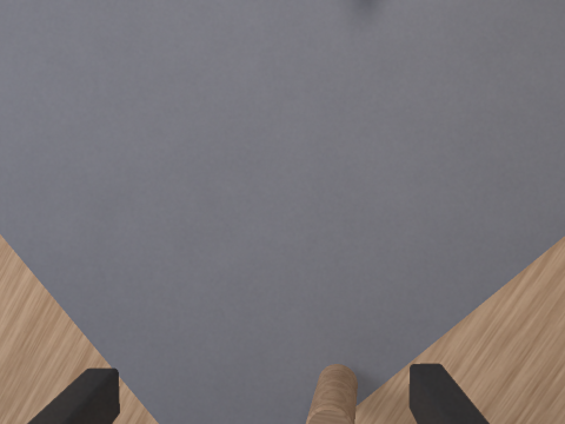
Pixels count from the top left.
Q: camera to the cylinder located at x=334, y=397 distance pls
Measure in centimetres. Roughly is fine.
A: 23
Q: Depth difference? the spot at pixel x=153, y=395 vs. the spot at pixel x=483, y=4. Measure in centimetres. Roughly is fine.
A: 5
Q: Which one is more distant from the lens: the spot at pixel x=200, y=408 or the spot at pixel x=542, y=6?
A: spot at pixel x=200, y=408
Q: Depth estimate for the spot at pixel x=494, y=123, please. Measure in centimetres. Roughly is fine.
A: 26
